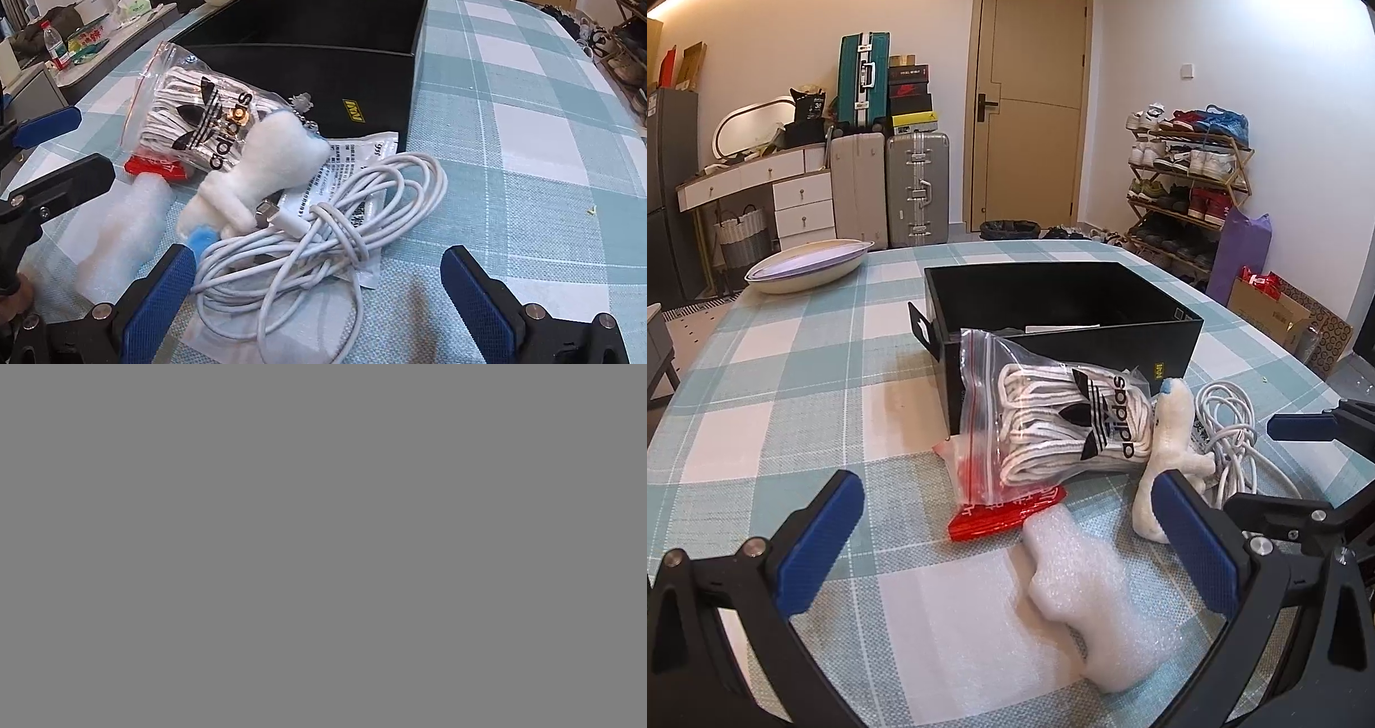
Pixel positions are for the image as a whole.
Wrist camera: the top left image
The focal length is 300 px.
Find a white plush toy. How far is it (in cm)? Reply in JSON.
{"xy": [255, 173], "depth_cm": 13.5}
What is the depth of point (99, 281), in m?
0.12
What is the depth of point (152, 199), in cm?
16.1
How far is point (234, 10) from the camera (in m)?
0.24
